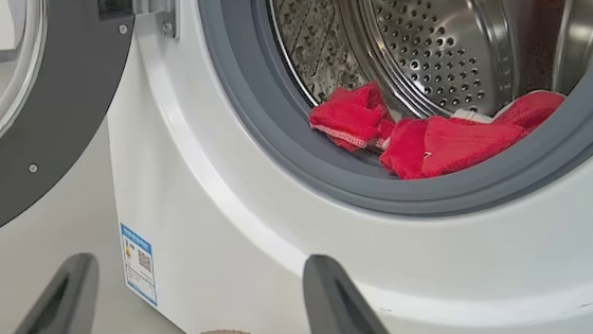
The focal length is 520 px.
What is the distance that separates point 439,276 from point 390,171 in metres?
0.08

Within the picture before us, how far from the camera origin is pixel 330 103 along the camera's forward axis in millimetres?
470

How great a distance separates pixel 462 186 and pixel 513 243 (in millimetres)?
46

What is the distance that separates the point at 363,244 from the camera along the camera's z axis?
431 mm

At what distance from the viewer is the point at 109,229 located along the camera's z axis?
808mm

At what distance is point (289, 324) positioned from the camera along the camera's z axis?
492mm

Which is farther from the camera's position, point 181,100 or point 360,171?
point 181,100

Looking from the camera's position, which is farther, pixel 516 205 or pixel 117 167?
pixel 117 167

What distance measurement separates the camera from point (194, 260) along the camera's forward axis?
556 mm

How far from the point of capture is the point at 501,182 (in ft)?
1.14

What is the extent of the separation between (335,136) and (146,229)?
0.27m

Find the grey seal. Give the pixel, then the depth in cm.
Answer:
[431,197], 37.8 cm

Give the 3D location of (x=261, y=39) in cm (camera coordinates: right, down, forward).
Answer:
(-3.3, -11.7, 48.1)

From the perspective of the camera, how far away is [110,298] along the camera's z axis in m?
0.68

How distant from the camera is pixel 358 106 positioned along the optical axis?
0.46 meters

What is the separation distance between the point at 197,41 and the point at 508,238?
290 mm

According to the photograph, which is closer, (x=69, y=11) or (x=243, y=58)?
(x=69, y=11)

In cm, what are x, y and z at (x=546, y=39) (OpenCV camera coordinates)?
(27.3, -14.1, 64.6)
